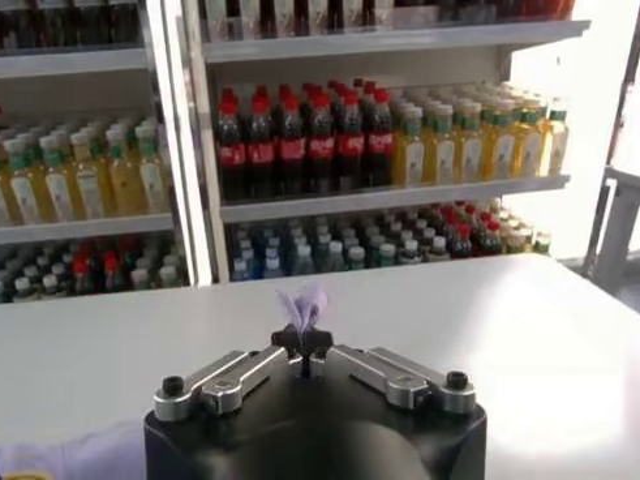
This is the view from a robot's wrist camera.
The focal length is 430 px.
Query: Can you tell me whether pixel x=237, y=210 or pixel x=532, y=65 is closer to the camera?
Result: Pixel x=237, y=210.
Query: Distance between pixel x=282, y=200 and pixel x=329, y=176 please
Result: 5.0 inches.
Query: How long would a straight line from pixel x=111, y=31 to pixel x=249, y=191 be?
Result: 18.1 inches.
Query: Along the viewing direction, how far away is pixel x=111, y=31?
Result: 35.9 inches.
